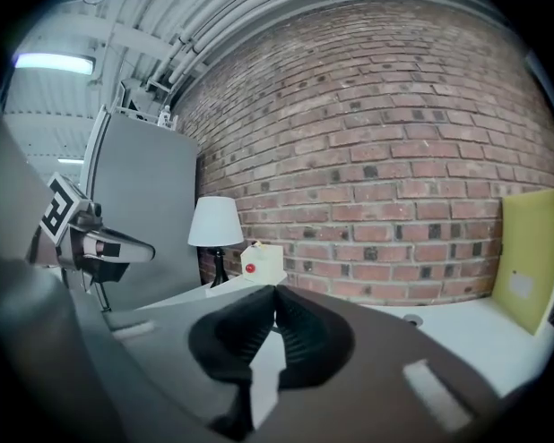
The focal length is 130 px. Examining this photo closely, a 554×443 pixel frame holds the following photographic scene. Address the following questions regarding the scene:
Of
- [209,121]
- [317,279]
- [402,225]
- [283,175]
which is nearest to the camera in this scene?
[402,225]

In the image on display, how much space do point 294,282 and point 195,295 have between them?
376 millimetres

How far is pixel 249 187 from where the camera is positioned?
0.556 metres

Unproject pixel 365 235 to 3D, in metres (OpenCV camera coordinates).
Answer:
(0.254, 0.042, 0.350)

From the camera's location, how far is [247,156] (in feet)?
1.825

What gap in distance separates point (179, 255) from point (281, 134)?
2.400ft

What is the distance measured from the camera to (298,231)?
455 millimetres

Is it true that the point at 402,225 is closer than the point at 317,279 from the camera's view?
Yes

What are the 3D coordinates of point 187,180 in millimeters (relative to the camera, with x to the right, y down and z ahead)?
(-479, -220, 633)

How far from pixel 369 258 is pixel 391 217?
0.427ft

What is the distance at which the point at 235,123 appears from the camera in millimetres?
596

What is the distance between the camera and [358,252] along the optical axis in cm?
36.1

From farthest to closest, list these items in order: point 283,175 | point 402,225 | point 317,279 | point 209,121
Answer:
point 209,121, point 283,175, point 317,279, point 402,225

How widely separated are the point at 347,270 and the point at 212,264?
2.294ft

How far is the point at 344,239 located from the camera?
0.381m

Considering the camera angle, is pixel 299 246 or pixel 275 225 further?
pixel 275 225

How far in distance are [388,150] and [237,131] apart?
25.52 inches

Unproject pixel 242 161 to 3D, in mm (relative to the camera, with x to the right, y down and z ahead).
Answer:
(-156, -272, 572)

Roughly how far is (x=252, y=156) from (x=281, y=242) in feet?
1.254

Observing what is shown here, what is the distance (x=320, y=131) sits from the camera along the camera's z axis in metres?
0.393

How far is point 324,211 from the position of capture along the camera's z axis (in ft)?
1.339

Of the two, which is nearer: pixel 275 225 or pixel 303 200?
pixel 303 200

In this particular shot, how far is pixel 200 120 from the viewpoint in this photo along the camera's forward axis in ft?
2.608
